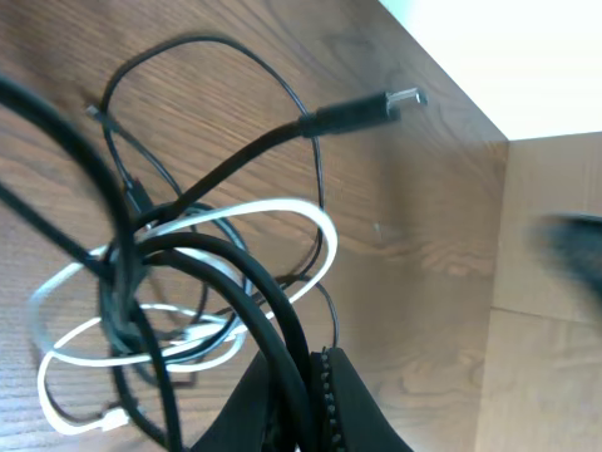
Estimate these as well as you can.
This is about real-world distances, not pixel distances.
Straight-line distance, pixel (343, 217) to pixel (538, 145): 67.6 cm.
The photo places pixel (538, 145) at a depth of 94.4 cm.
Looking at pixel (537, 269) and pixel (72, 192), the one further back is pixel (537, 269).
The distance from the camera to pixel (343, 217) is 52.6 cm.
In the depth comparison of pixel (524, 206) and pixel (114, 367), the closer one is pixel (114, 367).
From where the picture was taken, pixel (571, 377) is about 83.5 cm away.
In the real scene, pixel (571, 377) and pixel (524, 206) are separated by 37.7 cm, point to point.
